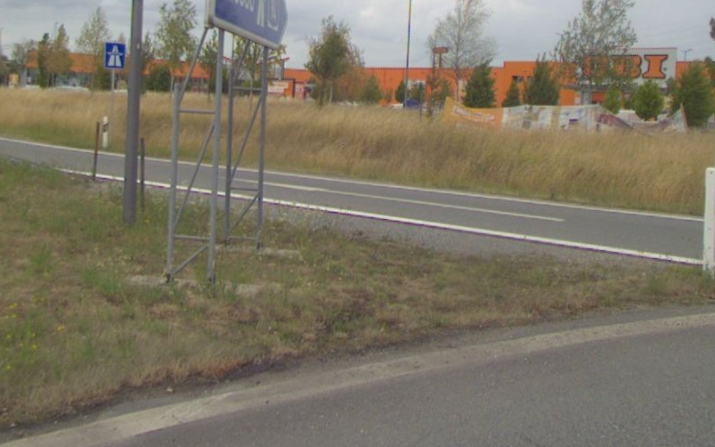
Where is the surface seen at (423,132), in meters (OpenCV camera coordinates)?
(1.90, -2.59, 26.05)

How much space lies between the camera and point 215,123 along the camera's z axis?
3216 centimetres

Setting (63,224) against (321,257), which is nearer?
(321,257)

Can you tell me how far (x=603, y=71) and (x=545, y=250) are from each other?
29.0 m

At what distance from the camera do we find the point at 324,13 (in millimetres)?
54934

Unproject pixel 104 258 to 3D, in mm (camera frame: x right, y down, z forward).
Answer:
(-2324, 311, 8039)

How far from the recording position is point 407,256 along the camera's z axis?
9.24 metres

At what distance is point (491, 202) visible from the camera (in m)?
14.5

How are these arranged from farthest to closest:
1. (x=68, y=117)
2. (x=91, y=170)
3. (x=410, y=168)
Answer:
(x=68, y=117), (x=410, y=168), (x=91, y=170)

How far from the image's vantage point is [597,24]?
36.7 metres

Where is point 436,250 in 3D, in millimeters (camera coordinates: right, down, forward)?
(817, 260, 9514)

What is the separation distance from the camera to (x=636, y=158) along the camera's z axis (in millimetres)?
22626

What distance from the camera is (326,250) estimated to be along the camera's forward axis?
923cm

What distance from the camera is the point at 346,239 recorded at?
976 centimetres

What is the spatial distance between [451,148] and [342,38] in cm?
2488

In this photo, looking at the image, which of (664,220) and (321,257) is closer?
(321,257)

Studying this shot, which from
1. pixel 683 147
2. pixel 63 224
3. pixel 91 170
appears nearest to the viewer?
pixel 63 224

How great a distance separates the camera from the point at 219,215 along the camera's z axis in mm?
10958

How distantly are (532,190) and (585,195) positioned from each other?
1055 mm

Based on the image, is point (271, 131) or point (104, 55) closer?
point (104, 55)

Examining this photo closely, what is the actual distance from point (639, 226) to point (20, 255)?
8.13 meters

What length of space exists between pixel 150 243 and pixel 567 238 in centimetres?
488

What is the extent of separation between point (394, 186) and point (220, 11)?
10159 mm
